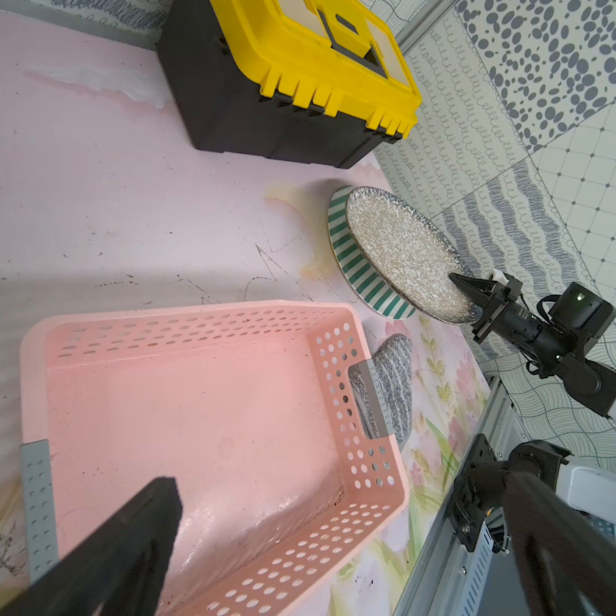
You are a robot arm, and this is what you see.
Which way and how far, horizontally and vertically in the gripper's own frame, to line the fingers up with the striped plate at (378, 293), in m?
To line the gripper up with the striped plate at (378, 293) in its own frame, it should move 0.052 m to the right and 0.134 m down.

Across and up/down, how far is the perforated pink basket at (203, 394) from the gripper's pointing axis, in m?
Move 0.132 m to the left and 0.133 m down.

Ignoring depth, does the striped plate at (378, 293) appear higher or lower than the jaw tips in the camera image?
The striped plate at (378, 293) is higher in the camera image.

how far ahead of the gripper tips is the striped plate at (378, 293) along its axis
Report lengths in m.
0.398 m.

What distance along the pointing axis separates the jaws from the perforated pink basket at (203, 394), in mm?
Around 191 mm forward.

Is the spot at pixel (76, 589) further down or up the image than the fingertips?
In the image, the spot at pixel (76, 589) appears further down.

